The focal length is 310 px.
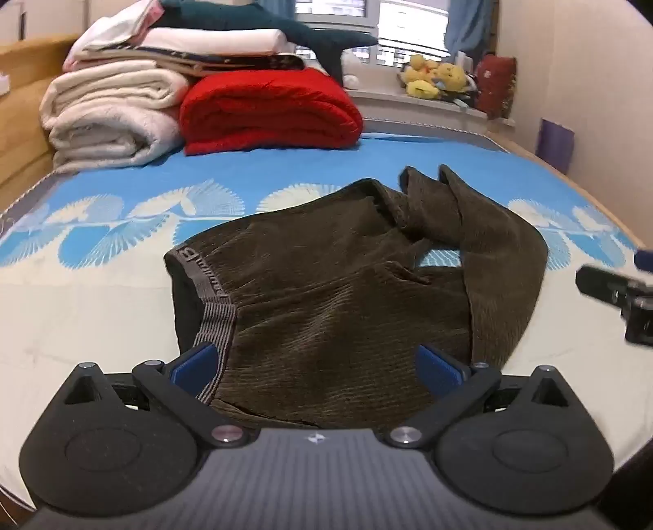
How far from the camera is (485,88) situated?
1.21 m

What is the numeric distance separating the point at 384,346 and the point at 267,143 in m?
0.77

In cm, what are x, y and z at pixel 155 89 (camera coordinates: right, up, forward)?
(-55.0, 61.5, 76.7)

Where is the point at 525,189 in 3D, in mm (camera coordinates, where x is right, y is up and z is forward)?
(681, 279, 808)

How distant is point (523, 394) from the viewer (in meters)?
0.07

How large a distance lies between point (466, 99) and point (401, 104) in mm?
432

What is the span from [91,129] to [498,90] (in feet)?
5.98

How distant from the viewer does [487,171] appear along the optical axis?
0.93 metres

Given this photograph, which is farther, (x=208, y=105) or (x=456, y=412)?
(x=208, y=105)

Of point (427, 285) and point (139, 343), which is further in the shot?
point (427, 285)

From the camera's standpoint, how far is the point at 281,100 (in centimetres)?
75.5

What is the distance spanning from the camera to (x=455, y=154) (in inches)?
42.49

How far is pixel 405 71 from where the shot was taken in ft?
4.43

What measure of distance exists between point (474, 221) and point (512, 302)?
19.5cm

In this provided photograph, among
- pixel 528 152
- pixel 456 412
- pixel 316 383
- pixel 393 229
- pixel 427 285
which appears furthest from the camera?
pixel 528 152

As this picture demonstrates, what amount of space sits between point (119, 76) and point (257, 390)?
3.605ft

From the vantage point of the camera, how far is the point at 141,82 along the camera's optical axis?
0.74 metres

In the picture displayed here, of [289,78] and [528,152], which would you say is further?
[528,152]

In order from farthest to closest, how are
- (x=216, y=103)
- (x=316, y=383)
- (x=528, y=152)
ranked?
(x=528, y=152) > (x=216, y=103) > (x=316, y=383)

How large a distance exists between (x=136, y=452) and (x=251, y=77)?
0.95 meters

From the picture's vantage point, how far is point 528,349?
1.065 feet

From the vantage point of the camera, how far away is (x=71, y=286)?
16.69 inches

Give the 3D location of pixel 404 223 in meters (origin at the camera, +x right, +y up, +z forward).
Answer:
(0.148, 0.088, 0.513)
